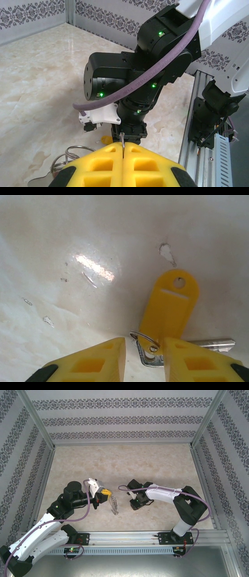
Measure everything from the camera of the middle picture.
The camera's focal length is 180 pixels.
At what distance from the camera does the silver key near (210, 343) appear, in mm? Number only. 95
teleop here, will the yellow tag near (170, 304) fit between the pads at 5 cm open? Yes
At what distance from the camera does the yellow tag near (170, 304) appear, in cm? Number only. 8.8
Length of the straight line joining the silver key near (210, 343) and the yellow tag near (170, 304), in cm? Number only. 3.3
